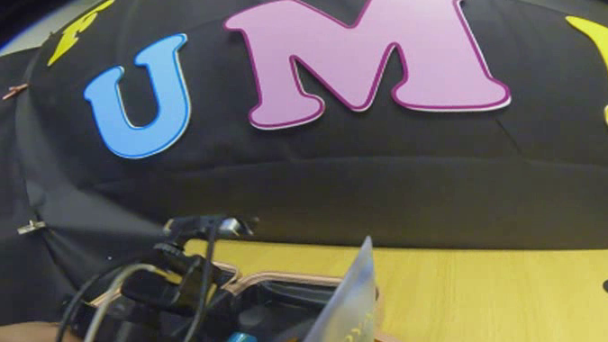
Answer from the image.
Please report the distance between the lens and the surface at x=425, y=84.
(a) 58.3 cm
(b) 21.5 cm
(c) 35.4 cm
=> c
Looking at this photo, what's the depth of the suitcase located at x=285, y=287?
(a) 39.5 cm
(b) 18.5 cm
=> a
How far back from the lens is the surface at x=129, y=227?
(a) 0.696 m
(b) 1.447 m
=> a
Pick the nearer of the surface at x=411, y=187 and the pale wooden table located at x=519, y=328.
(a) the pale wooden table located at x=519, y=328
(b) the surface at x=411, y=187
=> a
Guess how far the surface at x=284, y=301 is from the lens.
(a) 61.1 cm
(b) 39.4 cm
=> b
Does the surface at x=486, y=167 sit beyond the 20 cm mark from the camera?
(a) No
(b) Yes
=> b
